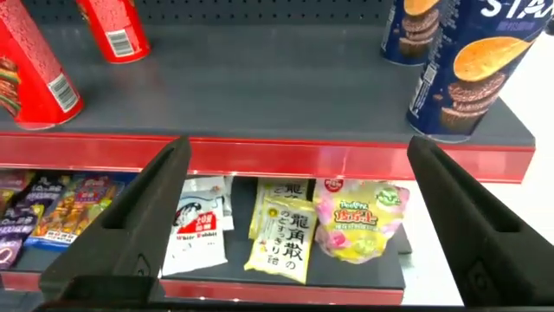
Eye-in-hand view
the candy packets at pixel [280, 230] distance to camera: 65.5 centimetres
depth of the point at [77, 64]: 42.2 centimetres
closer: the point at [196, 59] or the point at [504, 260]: the point at [504, 260]
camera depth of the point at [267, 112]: 30.7 centimetres
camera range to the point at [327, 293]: 59.9 centimetres
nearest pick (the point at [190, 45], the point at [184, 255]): the point at [190, 45]
